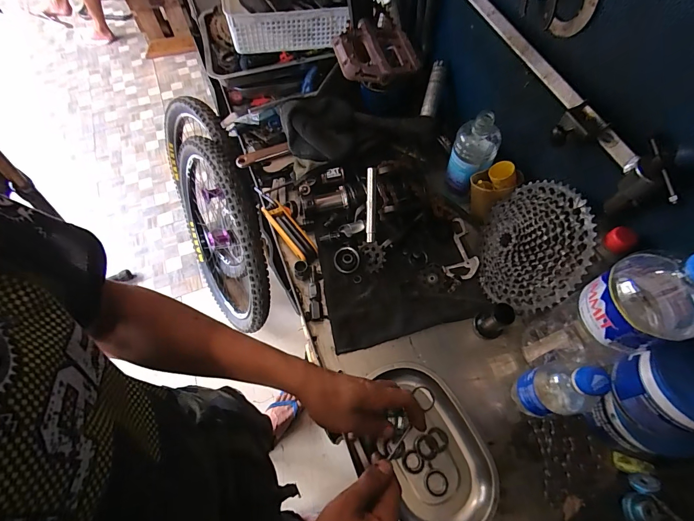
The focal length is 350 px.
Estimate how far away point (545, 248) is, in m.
0.501
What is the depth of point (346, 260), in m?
0.609
